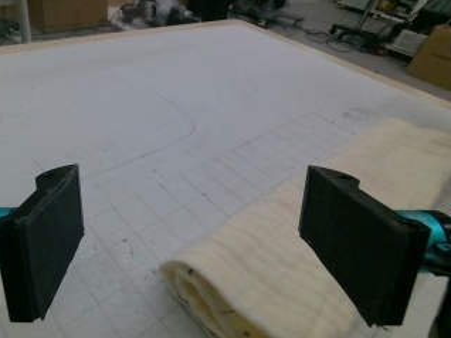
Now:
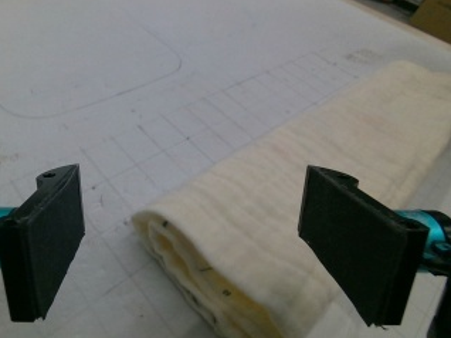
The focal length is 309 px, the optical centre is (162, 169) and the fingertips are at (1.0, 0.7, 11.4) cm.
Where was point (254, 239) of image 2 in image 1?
[268, 284]
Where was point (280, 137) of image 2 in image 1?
[285, 192]
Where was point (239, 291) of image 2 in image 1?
[257, 330]
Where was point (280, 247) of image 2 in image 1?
[291, 292]
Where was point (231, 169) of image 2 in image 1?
[245, 222]
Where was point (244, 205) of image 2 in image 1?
[258, 254]
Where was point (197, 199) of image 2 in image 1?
[217, 249]
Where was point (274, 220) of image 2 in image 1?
[285, 268]
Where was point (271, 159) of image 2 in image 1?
[279, 213]
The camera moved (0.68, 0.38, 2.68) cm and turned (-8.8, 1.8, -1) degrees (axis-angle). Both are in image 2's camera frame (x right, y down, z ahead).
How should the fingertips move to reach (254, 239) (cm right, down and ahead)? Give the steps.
In image 1: (268, 284)
Lens distortion: small
Without the rotation = (268, 284) rotated by (8.8, -1.8, 1) degrees = (251, 233)
Disparity in y = 233 - 239 = -6 px, too small to triangulate
Depth by eye ≈ 12.1 cm
Right of the camera = (x - centre x) * depth / focal length = (254 - 162) * 12.1 / 309 = 3.6 cm
Down from the camera = (y - centre y) * depth / focal length = (239 - 169) * 12.1 / 309 = 2.7 cm
Offset = (right, down, depth) - fingertips = (3.6, 2.7, 12.1) - (1.0, 0.7, 11.4) = (2.6, 2.0, 0.7) cm
Between the fingers? no
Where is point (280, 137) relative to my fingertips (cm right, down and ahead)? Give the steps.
In image 1: (285, 192)
Lens distortion: small
Without the rotation = (285, 192) rotated by (8.8, -1.8, 1) degrees = (274, 146)
Disparity in y = 146 - 137 = 9 px, too small to triangulate
Depth by eye ≈ 17.1 cm
Right of the camera = (x - centre x) * depth / focal length = (280 - 162) * 17.1 / 309 = 6.5 cm
Down from the camera = (y - centre y) * depth / focal length = (137 - 169) * 17.1 / 309 = -1.8 cm
Offset = (right, down, depth) - fingertips = (6.5, -1.8, 17.1) - (1.0, 0.7, 11.4) = (5.5, -2.5, 5.7) cm
Between the fingers? no
